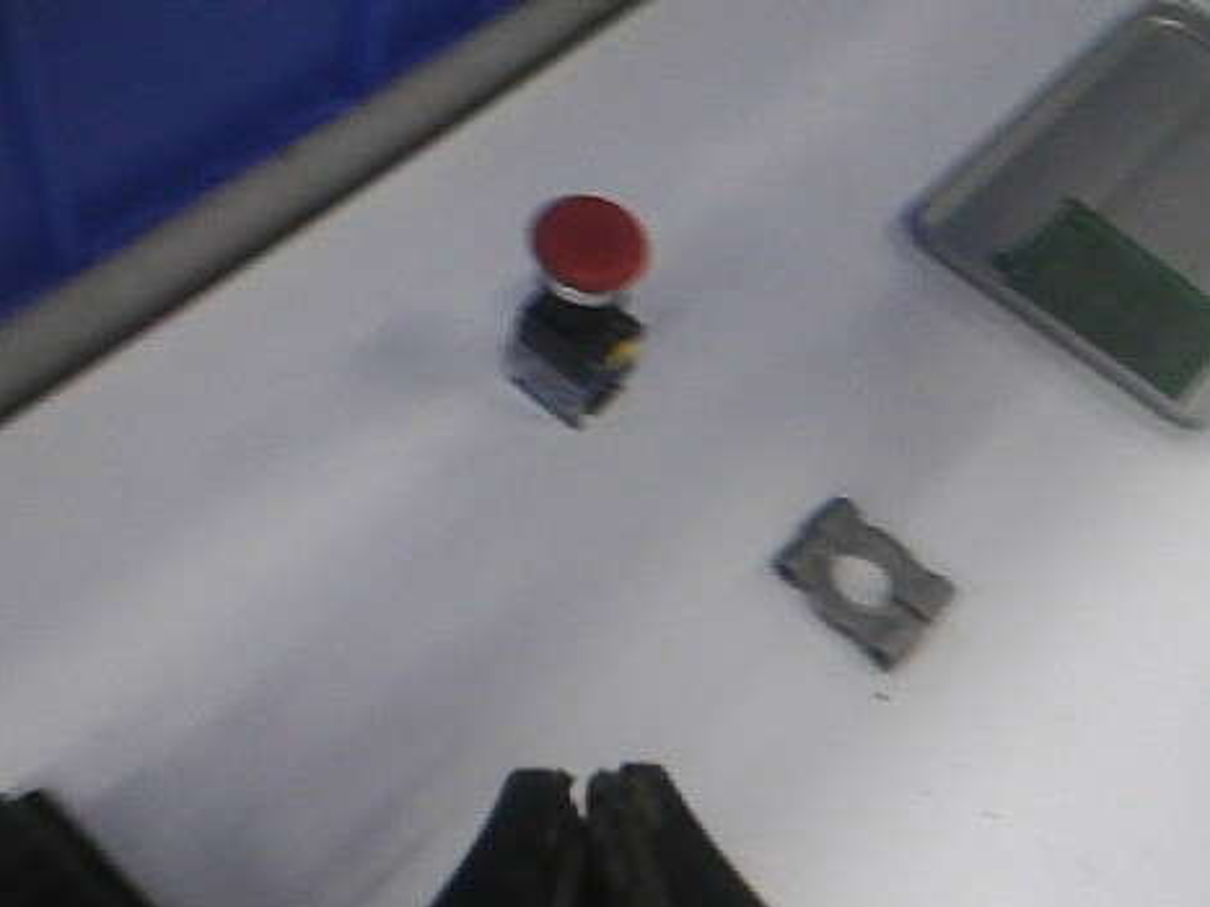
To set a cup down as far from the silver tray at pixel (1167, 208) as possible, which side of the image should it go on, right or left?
left
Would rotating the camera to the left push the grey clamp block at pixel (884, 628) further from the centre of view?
yes
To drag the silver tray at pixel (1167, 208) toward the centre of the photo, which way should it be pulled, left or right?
left
